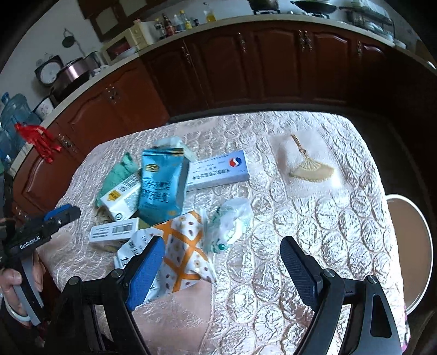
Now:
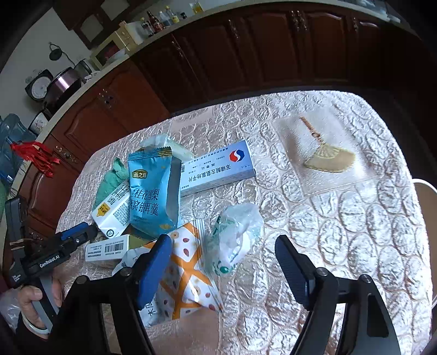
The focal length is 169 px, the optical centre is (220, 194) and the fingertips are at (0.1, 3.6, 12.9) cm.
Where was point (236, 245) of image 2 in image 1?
[231, 228]
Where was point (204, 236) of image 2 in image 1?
[205, 222]
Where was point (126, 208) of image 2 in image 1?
[136, 196]
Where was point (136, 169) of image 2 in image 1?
[149, 163]
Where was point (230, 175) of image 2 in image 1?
[228, 177]
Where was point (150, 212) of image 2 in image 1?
[161, 200]
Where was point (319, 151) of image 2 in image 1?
[303, 164]
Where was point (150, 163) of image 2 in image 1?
[163, 159]
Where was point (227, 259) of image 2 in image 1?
[224, 237]
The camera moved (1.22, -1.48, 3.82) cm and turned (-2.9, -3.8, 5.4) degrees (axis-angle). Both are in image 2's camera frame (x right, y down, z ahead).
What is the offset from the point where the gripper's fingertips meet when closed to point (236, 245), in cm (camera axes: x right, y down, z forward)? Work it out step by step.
Same point in image 1: (231, 228)
Lens distortion: small
Corrected for the turn = (231, 228) rotated by (2.9, 3.8, -5.4) degrees = (245, 218)
Disparity in y = 218 − 245 = -27 px
Pixels from centre = 218 − 194 = 24 px
Depth = (focal length × move down − pixels from centre × move ahead) ÷ disparity = (169 × (-1.48) − 24 × 3.82) ÷ (-27) = (-250.12 − 91.68) ÷ (-27) = -341.8 ÷ (-27) = 12.7 cm
Right of the camera ≈ 1.2 cm
Down from the camera ≈ 4.0 cm
From the fingertips = (right, down, depth) − fingertips = (1.2, 4.0, 12.7) − (0.1, 3.6, 12.9) = (1.1, 0.4, -0.2) cm
Would the fingertips close on that exact spot? yes
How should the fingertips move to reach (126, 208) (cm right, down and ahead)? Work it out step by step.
Same point in image 1: (136, 196)
Lens distortion: too large to triangulate
Estimated depth ≈ 17.8 cm
Right of the camera ≈ -11.2 cm
Down from the camera ≈ 1.7 cm
From the fingertips = (right, down, depth) − fingertips = (-11.2, 1.7, 17.8) − (0.1, 3.6, 12.9) = (-11.3, -1.9, 4.9) cm
Would the fingertips close on that exact spot? no
